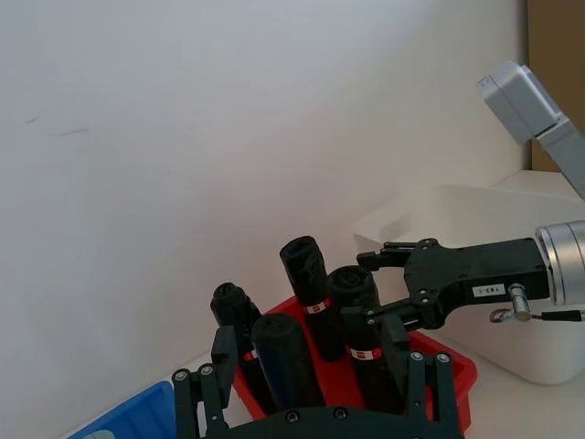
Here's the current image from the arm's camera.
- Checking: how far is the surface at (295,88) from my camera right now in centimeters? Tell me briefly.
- Close to 54.0 cm.
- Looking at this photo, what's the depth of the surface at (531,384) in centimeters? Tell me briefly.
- Somewhere near 35.0 cm.
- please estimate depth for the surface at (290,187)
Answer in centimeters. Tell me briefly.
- Around 55.8 cm.
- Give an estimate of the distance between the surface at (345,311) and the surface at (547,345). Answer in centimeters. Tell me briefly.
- It's about 18.2 cm.
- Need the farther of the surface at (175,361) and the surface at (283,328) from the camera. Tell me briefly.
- The surface at (175,361) sits farther back.
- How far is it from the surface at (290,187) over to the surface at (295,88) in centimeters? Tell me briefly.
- 14.8 cm or so.
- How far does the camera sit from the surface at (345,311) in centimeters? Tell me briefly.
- Around 30.4 cm.
